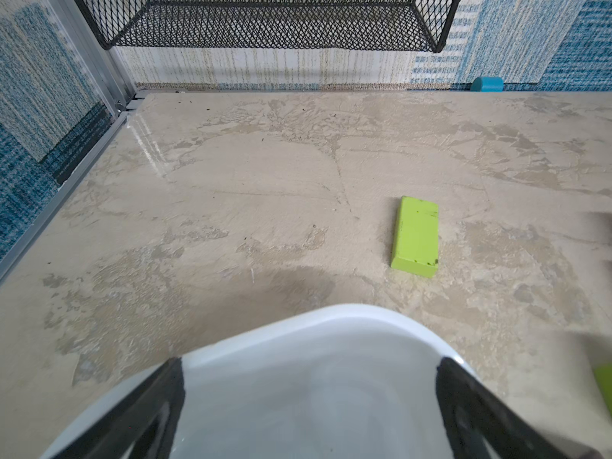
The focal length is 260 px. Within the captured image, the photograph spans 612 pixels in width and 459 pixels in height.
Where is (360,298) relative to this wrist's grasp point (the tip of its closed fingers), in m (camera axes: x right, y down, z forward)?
(0.034, -0.004, 0.077)

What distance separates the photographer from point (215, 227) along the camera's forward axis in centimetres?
21.0

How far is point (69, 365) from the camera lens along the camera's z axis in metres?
0.157

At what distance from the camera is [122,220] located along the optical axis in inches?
8.57

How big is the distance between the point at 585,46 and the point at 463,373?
50.6 cm

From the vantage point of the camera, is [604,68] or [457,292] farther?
[604,68]

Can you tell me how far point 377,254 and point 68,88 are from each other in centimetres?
40.1

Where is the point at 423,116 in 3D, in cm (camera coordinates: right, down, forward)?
(13.7, -12.3, 29.3)

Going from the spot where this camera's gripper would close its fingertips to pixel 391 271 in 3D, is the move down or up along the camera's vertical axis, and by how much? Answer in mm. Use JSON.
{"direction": "up", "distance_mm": 20}

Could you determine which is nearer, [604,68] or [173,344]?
[173,344]

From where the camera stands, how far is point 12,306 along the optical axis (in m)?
0.178

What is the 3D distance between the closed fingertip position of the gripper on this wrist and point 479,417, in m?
0.053

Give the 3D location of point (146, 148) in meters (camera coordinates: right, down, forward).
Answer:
(-0.167, -0.080, 0.272)

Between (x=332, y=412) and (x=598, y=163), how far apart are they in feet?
1.079

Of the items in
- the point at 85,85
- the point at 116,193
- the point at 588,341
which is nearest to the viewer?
the point at 588,341

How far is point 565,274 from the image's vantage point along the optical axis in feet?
0.591

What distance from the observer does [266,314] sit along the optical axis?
6.69 inches

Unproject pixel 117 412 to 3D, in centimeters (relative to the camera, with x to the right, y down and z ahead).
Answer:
(-5.0, 4.6, 7.0)

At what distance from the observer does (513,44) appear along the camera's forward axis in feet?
1.121

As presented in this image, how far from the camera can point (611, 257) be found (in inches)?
7.37

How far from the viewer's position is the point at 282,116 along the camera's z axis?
0.298m

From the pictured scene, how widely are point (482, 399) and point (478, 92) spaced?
371 mm

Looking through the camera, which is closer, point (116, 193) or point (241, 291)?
point (241, 291)

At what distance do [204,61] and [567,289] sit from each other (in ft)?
1.530

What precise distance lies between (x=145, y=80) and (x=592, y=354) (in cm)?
54.8

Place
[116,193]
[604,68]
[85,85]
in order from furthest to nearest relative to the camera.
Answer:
[604,68]
[85,85]
[116,193]

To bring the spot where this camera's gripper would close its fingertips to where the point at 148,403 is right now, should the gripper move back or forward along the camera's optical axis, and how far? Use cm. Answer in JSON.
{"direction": "back", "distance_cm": 2.0}
